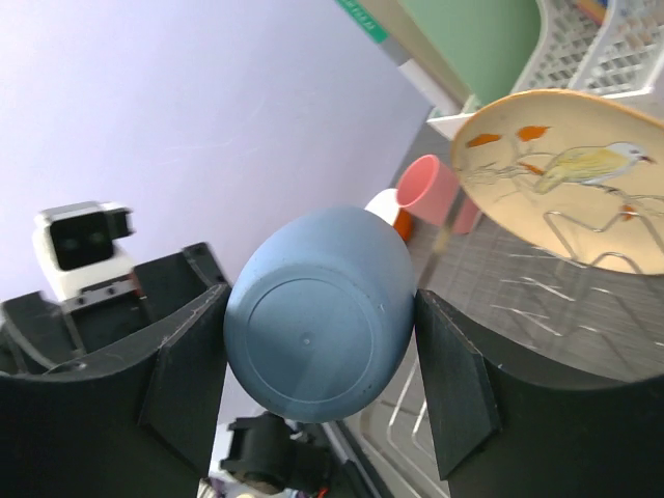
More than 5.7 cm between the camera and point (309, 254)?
Yep
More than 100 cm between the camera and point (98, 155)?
Nope
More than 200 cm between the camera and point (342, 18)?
Nope
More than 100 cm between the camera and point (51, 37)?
Nope
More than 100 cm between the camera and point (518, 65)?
Nope
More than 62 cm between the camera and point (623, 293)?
Nope
